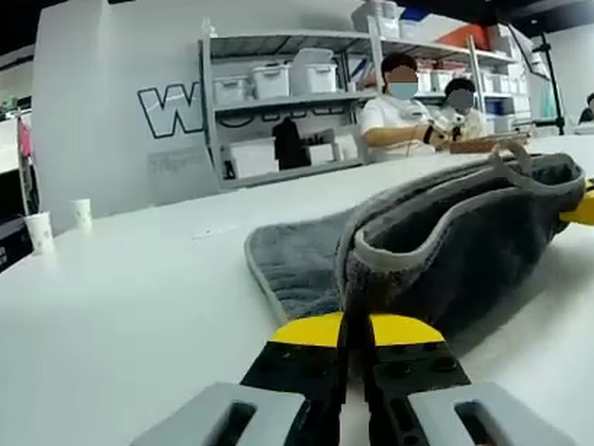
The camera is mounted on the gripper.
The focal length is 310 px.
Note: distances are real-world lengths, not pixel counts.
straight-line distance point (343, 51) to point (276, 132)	1.18 m
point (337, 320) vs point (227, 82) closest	Point (337, 320)
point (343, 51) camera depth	2.84 m
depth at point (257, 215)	0.62 m
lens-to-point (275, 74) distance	2.11 m
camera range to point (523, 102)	3.54 m
